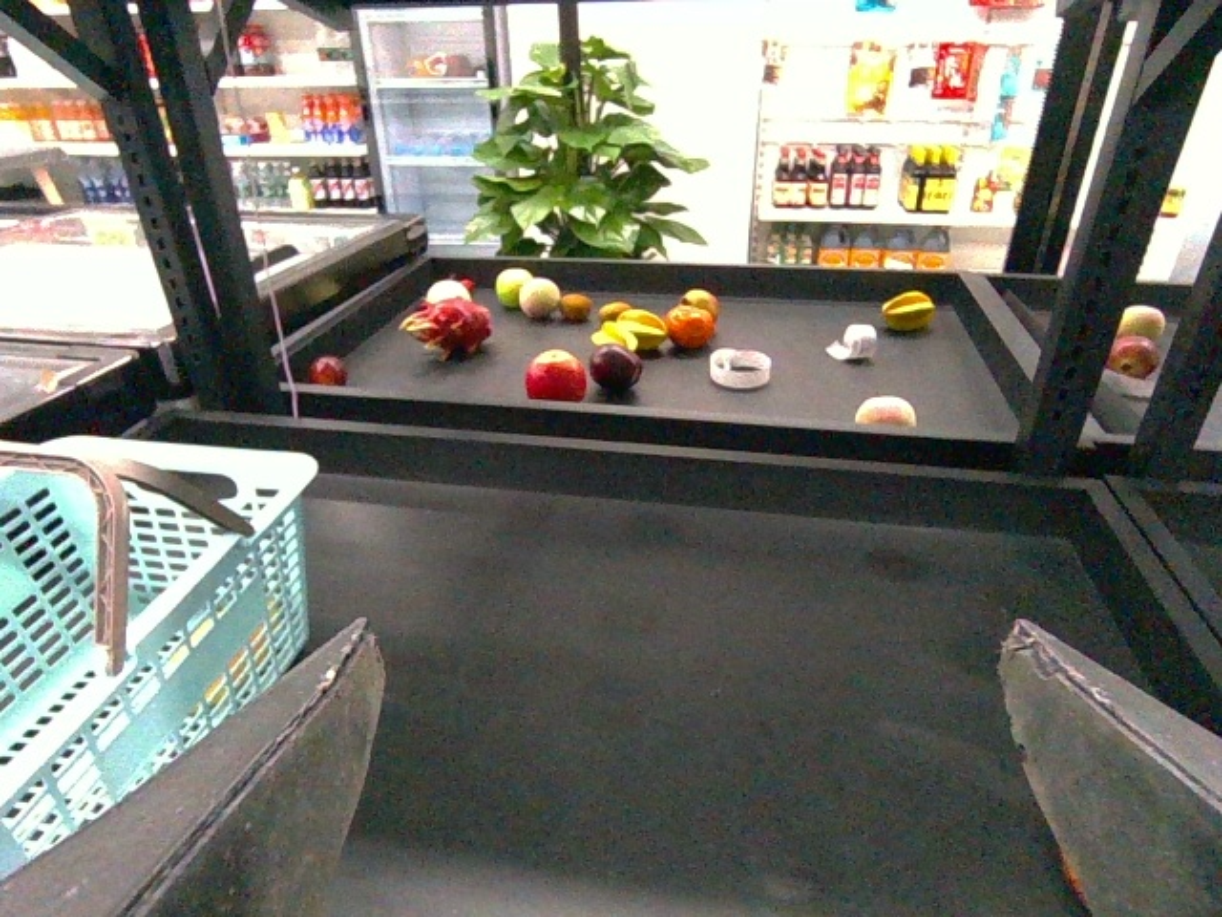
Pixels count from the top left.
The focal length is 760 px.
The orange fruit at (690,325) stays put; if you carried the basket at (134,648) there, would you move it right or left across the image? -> Right
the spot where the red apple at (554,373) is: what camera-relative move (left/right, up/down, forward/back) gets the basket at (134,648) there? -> 0.186 meters to the right, 0.239 meters up, 0.686 meters forward
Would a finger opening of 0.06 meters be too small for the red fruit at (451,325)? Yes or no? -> Yes
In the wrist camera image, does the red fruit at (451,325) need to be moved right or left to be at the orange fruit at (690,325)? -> Right
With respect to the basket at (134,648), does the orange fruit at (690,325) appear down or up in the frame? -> Up
